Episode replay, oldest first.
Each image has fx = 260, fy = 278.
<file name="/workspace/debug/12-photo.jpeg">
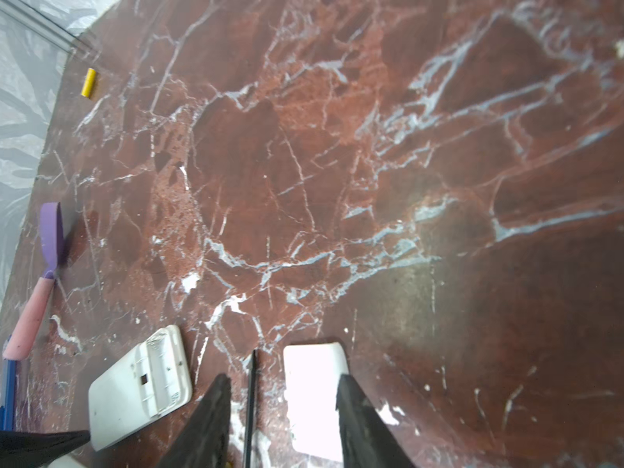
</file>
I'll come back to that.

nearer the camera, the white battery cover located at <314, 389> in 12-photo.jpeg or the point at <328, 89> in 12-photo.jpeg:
The white battery cover located at <314, 389> in 12-photo.jpeg
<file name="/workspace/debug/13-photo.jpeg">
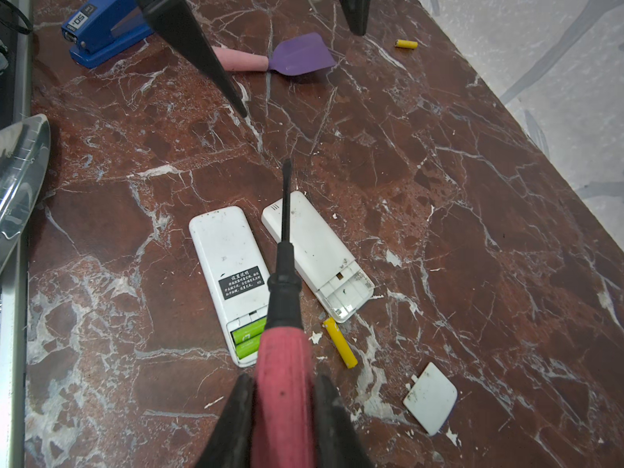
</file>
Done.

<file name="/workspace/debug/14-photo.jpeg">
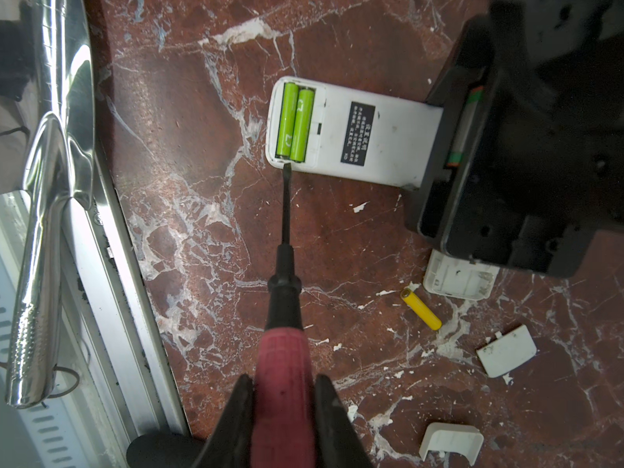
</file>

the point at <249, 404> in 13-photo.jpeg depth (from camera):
0.075 meters
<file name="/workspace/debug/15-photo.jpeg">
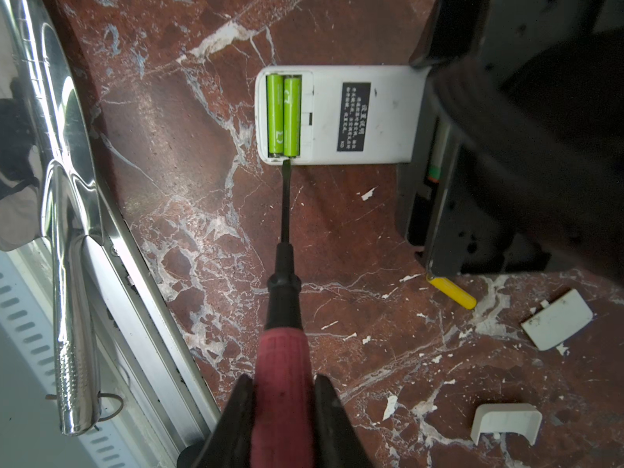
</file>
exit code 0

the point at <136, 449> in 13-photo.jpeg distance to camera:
0.171 meters
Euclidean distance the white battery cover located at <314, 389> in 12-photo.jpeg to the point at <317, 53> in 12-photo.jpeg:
0.196 meters
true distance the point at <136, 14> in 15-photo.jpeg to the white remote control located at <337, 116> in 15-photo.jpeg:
0.142 meters
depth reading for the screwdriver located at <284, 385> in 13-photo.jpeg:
0.080 meters
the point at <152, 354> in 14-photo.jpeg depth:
0.210 meters
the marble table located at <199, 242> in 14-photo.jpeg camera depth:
0.198 meters
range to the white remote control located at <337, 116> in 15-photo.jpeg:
0.165 meters
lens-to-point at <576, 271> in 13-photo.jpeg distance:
0.393 meters
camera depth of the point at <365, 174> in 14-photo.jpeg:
0.193 meters
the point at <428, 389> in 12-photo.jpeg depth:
0.121 meters
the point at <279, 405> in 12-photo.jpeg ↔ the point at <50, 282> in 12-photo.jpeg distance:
0.392 meters
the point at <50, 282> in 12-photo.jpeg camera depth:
0.327 meters
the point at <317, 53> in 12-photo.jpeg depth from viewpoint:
0.183 meters
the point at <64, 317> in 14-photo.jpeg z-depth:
0.187 meters
